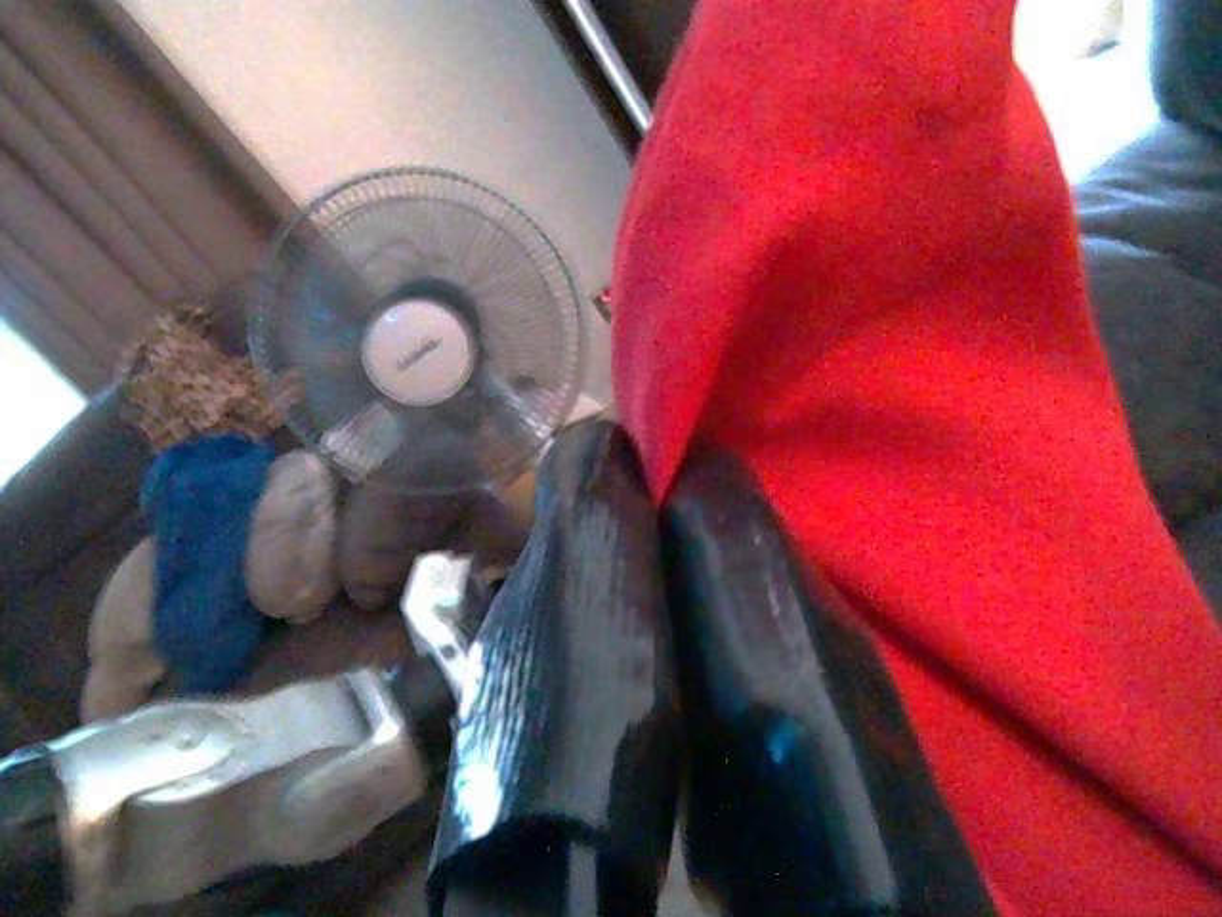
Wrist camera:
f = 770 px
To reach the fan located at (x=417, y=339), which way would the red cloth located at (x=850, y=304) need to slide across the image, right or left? Left
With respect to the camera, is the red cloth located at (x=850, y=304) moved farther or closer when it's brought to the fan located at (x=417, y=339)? Farther
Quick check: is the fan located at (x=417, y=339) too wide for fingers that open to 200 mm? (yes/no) Yes
